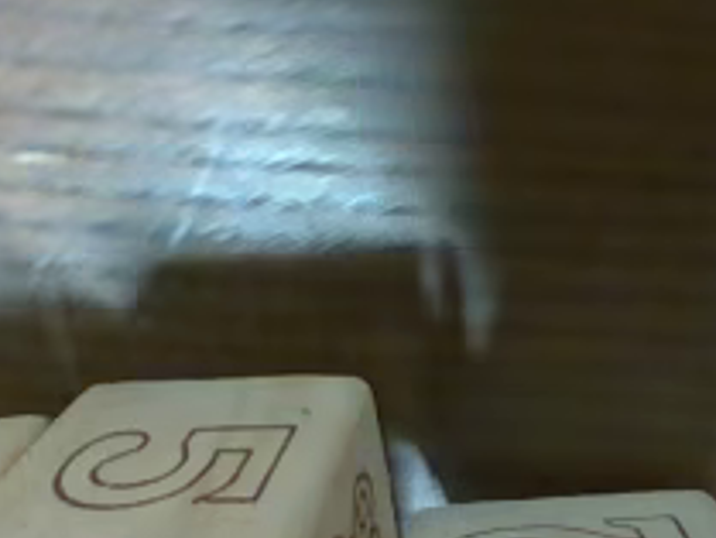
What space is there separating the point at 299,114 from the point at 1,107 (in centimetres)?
2.7

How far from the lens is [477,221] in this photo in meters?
0.102

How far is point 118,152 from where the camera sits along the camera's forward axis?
0.107 meters

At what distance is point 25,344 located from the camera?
0.385 feet

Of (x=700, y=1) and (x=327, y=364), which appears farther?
(x=327, y=364)

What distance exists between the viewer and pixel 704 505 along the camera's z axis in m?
0.096

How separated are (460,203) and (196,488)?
3.4 cm

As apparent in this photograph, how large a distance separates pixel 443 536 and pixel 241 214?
0.116 ft

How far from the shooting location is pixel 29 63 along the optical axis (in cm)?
10.6

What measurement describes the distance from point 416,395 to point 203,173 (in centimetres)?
2.9

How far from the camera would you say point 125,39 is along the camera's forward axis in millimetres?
103

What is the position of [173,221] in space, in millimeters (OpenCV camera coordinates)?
(-17, -4, 109)

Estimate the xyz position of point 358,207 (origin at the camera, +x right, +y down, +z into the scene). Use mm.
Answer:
(0, -6, 104)

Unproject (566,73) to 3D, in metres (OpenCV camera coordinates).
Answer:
(0.018, -0.017, 0.095)

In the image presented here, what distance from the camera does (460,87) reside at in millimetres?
98

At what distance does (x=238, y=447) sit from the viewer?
0.100 meters

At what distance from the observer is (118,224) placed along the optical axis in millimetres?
110
